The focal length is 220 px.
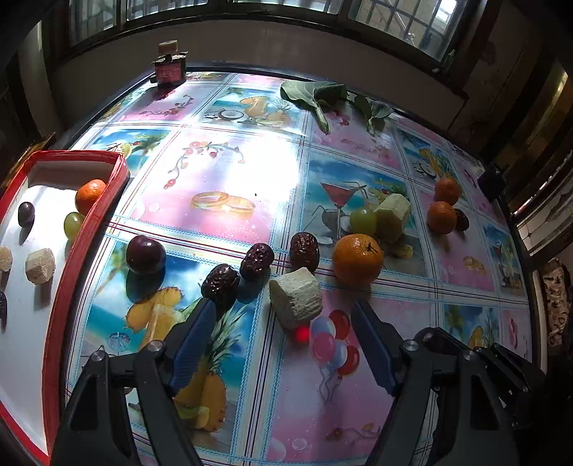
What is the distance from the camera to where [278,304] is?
0.421 ft

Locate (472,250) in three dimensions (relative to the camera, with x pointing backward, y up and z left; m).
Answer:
(-0.207, -0.011, -0.243)

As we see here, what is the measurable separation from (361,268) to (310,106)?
0.270 m

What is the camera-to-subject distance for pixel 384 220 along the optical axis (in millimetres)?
170

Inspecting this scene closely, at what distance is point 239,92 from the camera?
0.284 meters

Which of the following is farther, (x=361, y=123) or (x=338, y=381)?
(x=361, y=123)

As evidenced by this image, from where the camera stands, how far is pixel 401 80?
759 millimetres

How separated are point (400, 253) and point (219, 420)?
192 millimetres

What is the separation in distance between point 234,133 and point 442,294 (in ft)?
0.907

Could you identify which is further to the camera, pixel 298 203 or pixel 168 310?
pixel 298 203

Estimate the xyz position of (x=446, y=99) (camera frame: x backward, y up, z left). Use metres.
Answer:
(-0.766, 0.777, -0.884)

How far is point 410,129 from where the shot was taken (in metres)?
0.325

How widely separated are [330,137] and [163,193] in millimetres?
204

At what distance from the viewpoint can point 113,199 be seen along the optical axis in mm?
151

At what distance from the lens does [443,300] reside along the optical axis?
16.4cm

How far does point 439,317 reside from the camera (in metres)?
0.155

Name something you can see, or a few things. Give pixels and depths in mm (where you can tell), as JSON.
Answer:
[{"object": "pale sugarcane chunk", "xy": [295, 298], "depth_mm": 115}, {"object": "red tray", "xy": [91, 229]}]

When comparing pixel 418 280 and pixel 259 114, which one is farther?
pixel 259 114
